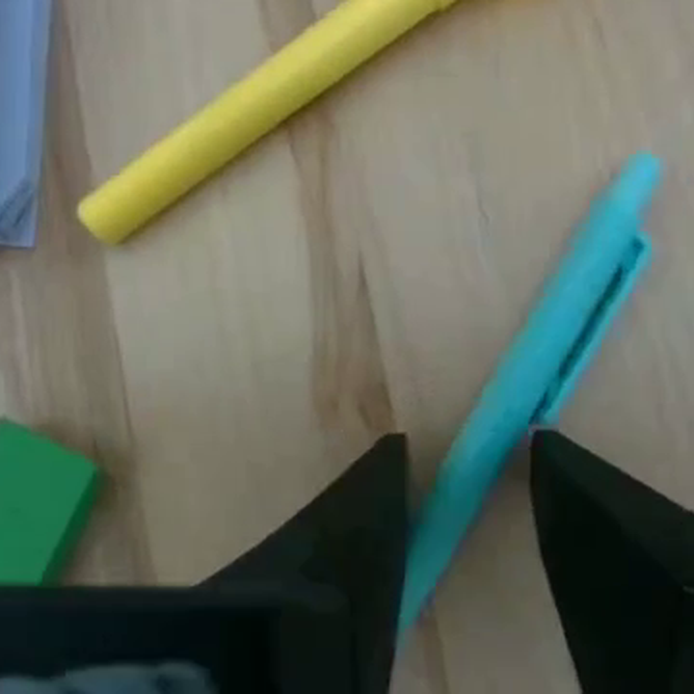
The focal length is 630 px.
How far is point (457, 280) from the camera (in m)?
0.111
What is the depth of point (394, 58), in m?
0.114
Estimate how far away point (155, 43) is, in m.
0.115
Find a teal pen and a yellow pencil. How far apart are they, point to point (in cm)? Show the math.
Teal pen: pixel (531, 376), depth ≈ 10.7 cm
Yellow pencil: pixel (270, 87), depth ≈ 11.0 cm
Offset across the image ≈ 6.8 cm
Depth offset = 11.0 − 10.7 = 0.3 cm
Straight-line distance = √(offset across the image² + depth offset²) = √(6.8² + 0.3²) = 6.8 cm
